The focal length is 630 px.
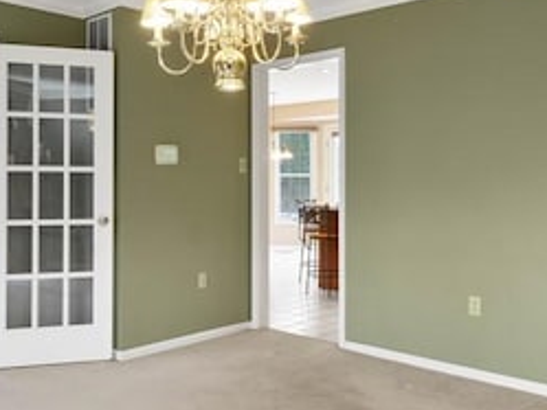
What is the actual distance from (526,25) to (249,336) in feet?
10.1

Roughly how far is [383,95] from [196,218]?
5.61 feet

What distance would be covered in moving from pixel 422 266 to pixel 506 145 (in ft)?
3.24

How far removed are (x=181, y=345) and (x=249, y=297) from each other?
795mm

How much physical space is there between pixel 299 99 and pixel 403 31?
6531 millimetres

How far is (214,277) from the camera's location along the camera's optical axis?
511 cm

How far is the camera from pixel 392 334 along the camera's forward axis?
4.56 metres

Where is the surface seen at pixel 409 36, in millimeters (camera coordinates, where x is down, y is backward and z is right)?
(-1177, -4330, 936)

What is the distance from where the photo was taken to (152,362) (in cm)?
445

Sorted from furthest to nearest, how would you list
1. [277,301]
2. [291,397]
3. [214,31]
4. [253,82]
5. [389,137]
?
[277,301] > [253,82] > [389,137] > [291,397] > [214,31]

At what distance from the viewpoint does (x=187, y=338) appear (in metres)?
4.94

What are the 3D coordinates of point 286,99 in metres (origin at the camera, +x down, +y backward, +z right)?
(-1.82, -10.70, 0.21)

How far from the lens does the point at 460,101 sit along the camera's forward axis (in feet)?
13.5

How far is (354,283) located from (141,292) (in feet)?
5.13

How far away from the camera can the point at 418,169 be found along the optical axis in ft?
14.3

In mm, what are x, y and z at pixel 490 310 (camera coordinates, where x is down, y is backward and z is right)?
(643, -4049, 1349)

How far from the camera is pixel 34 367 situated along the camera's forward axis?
4301 mm

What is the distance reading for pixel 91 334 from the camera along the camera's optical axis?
14.7 feet

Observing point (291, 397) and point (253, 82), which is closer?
point (291, 397)

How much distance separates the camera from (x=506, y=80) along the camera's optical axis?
392 centimetres

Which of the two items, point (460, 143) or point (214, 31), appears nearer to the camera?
point (214, 31)

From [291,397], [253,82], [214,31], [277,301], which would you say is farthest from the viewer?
[277,301]

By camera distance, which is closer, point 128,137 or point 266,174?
point 128,137
